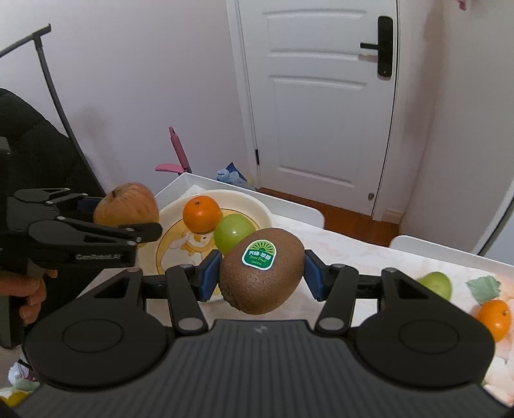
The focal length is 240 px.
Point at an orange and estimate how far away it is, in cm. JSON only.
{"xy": [202, 213], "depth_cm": 33.9}
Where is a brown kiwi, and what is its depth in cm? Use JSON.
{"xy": [254, 291], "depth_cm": 11.3}
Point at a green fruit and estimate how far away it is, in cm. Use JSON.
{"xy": [234, 227], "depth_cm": 30.0}
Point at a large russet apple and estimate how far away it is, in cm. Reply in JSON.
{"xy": [131, 204], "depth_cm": 20.0}
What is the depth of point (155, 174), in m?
0.921
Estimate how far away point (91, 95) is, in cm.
57.4
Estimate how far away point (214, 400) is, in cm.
3.3
